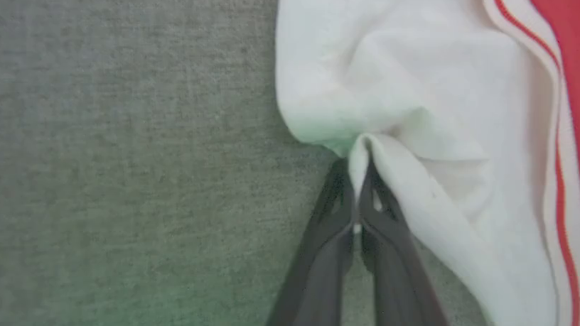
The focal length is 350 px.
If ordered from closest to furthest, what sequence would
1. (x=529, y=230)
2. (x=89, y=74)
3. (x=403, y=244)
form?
(x=403, y=244) < (x=89, y=74) < (x=529, y=230)

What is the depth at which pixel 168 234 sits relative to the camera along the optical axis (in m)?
0.093

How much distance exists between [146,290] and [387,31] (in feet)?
0.318

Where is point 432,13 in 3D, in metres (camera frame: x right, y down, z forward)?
(0.047, -0.050, 0.107)

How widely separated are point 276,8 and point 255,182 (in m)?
0.048

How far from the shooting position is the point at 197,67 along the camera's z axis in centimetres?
9.3

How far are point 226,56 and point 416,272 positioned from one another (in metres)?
0.070

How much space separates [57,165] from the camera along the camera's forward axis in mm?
90

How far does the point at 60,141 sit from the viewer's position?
0.296 ft

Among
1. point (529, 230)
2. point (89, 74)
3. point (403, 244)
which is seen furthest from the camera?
point (529, 230)

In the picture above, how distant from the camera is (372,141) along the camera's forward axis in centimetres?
9.5

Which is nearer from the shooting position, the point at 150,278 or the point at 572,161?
the point at 150,278

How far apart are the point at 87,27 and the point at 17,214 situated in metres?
0.048

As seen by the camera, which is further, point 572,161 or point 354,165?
point 572,161

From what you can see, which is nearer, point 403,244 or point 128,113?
point 403,244

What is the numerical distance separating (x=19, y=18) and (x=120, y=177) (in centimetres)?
4.6

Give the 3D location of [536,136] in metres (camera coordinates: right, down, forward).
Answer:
(0.088, -0.009, 0.111)

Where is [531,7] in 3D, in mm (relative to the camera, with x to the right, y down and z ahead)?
(85, -55, 107)

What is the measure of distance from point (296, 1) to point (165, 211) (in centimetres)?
6.7

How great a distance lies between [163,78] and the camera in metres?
0.092

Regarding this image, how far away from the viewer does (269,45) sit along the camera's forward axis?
0.312 ft

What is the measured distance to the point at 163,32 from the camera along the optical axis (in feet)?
0.303

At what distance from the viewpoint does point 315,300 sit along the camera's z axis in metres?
0.064
